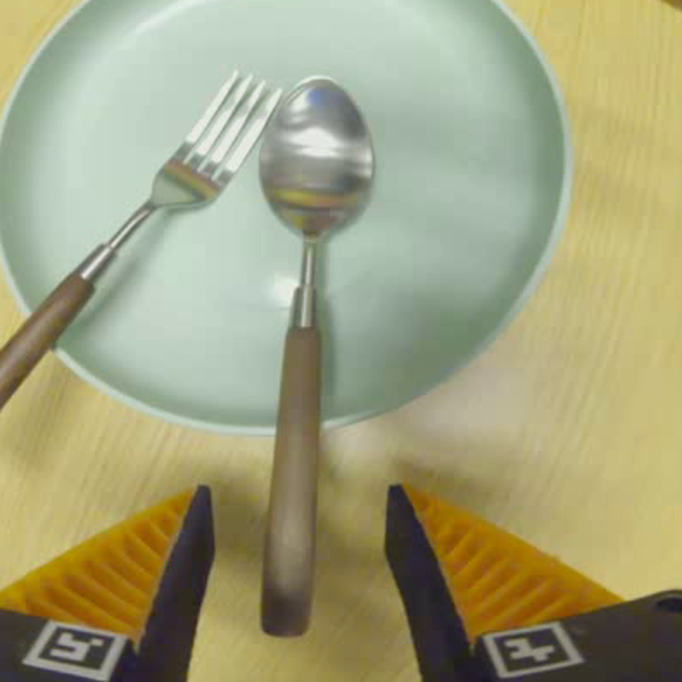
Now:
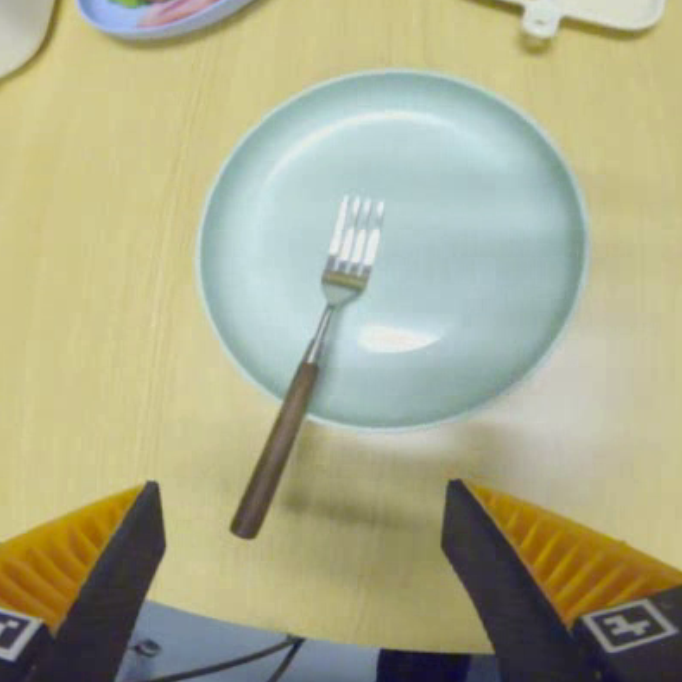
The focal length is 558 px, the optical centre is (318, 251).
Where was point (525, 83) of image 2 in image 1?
[542, 10]
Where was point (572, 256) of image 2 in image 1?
[530, 238]
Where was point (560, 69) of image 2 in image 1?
[592, 10]
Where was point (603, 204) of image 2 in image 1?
[594, 184]
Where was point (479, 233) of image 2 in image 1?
[401, 168]
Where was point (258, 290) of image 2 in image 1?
[75, 159]
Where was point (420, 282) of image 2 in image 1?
[296, 208]
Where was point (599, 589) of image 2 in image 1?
on the gripper
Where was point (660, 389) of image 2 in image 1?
[579, 466]
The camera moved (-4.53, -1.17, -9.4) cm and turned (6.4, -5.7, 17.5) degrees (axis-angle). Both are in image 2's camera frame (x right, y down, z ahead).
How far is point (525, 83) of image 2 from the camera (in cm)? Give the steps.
Match in image 1: (542, 10)
Lens distortion: too large to triangulate
Estimated depth ~ 31.4 cm
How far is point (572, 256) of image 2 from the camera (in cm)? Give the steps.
Match in image 1: (530, 238)
Lens distortion: too large to triangulate
Estimated depth ~ 26.2 cm
